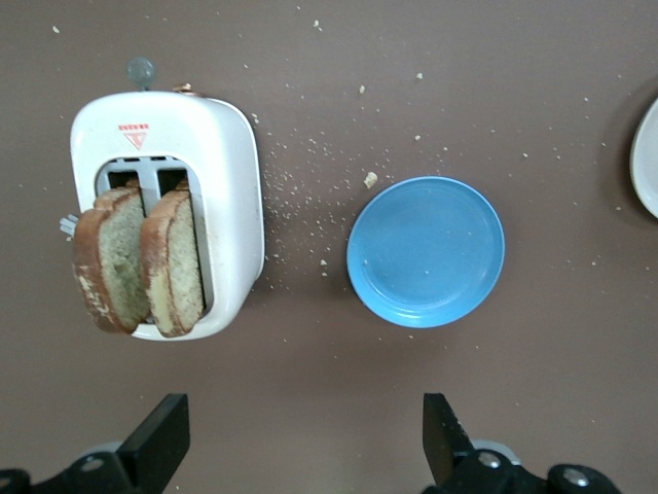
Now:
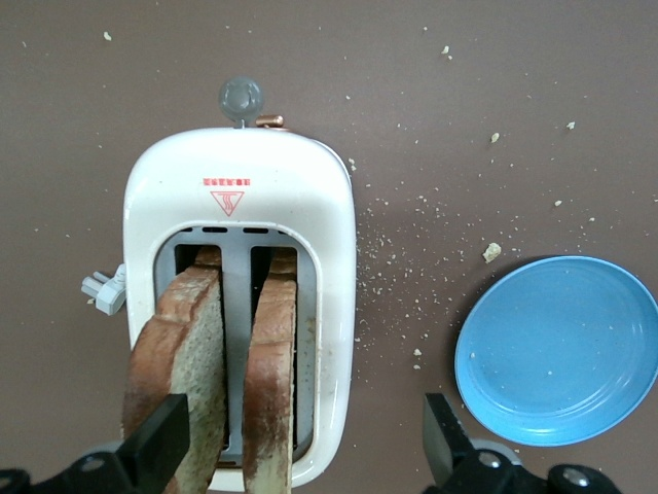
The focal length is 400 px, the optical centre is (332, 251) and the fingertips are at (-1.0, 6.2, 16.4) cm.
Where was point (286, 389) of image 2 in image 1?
[163, 238]
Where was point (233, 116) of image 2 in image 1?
[136, 84]
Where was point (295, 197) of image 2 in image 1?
[179, 133]
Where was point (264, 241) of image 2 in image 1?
[165, 165]
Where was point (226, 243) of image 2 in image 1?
[140, 168]
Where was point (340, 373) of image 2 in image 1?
[228, 253]
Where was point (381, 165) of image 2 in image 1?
[278, 117]
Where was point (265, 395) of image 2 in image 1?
[151, 240]
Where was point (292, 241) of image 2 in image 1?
[183, 164]
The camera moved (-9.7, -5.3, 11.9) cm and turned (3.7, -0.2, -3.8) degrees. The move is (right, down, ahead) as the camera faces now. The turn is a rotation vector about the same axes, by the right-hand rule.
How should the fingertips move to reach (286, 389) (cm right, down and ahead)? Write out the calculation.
Same point in image 1: (163, 238)
Lens distortion: small
Corrected for the turn = (163, 238) rotated by (-3.7, 0.2, 3.8) degrees = (165, 253)
Shift in y = 253 - 389 = -136 px
Pixels from centre = 253 - 251 = 2 px
Depth = (focal length * move down - pixels from centre * move ahead) / shift = (400 * (-5.3) - 2 * 11.9) / (-136) = (-2120 - 23.8) / (-136) = -2143.8 / (-136) = 15.8 cm
Right of the camera = (x - centre x) * depth / focal length = (286 - 332) * 15.8 / 400 = -1.8 cm
Down from the camera = (y - centre y) * depth / focal length = (389 - 251) * 15.8 / 400 = 5.5 cm
Offset = (right, down, depth) - fingertips = (-1.8, 5.5, 15.8) - (-1.0, 6.2, 16.4) = (-0.8, -0.7, -0.6) cm
Between the fingers? yes
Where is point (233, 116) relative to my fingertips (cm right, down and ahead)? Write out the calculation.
Same point in image 1: (136, 84)
Lens distortion: small
Corrected for the turn = (136, 84) rotated by (-3.7, 0.2, 3.8) degrees = (153, 102)
Shift in x = 153 - 233 = -80 px
Pixels from centre = 153 - 332 = -179 px
Depth = (focal length * move right - pixels from centre * move ahead) / shift = (400 * (-9.7) - (-179) * 11.9) / (-80) = (-3880 - (-2130.1)) / (-80) = -1749.9 / (-80) = 21.9 cm
Right of the camera = (x - centre x) * depth / focal length = (233 - 332) * 21.9 / 400 = -5.4 cm
Down from the camera = (y - centre y) * depth / focal length = (116 - 251) * 21.9 / 400 = -7.4 cm
Offset = (right, down, depth) - fingertips = (-5.4, -7.4, 21.9) - (-1.0, 6.2, 16.4) = (-4.4, -13.6, 5.5) cm
Between the fingers? no
